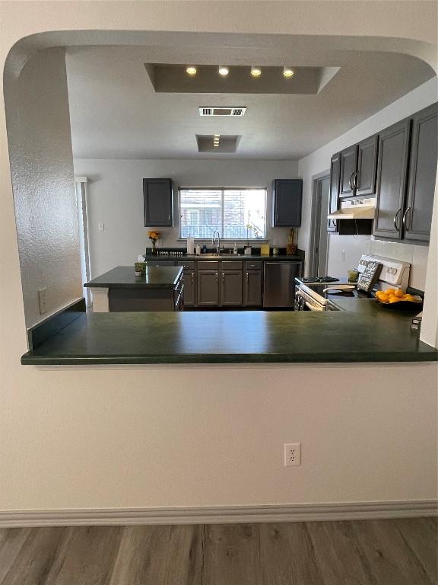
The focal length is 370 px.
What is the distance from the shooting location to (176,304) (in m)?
3.72

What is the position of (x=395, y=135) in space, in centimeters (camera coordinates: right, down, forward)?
(113, -101, 236)

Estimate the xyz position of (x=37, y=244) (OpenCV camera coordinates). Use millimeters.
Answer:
(-825, -220, 1676)

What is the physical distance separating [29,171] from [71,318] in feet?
2.50

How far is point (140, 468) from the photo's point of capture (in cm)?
171

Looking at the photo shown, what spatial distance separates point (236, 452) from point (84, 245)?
553cm

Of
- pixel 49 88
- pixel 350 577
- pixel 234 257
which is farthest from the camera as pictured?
pixel 234 257

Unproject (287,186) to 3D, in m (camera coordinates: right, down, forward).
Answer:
(1.11, -1.72, 5.98)

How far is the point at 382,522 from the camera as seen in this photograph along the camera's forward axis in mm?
1751

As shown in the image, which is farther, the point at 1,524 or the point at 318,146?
the point at 318,146

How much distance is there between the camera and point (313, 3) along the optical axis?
1411 mm

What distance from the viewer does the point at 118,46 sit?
204 centimetres

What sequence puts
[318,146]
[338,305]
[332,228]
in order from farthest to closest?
[318,146]
[332,228]
[338,305]

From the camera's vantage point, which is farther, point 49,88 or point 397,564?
point 49,88

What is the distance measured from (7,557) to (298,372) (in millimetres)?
1469

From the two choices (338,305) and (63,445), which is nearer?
(63,445)

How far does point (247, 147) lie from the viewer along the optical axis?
199 inches

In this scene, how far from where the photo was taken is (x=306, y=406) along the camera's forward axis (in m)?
1.69

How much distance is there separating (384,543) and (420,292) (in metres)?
1.64

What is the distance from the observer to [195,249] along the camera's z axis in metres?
6.29

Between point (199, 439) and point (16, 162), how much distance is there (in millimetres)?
1429

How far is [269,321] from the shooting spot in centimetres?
201

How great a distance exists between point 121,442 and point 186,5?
5.97ft
